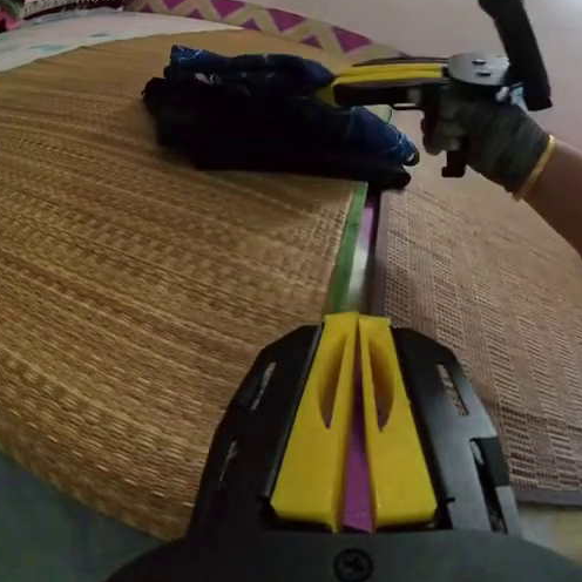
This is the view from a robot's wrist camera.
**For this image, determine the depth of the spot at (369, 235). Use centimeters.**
43.3 cm

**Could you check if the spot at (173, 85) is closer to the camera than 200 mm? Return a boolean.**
False

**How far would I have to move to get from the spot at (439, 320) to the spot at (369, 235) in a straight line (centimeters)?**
15.5 cm

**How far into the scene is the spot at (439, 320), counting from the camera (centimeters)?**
33.9 cm

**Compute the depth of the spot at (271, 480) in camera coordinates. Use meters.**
0.066 m

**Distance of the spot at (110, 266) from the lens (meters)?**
0.276 m

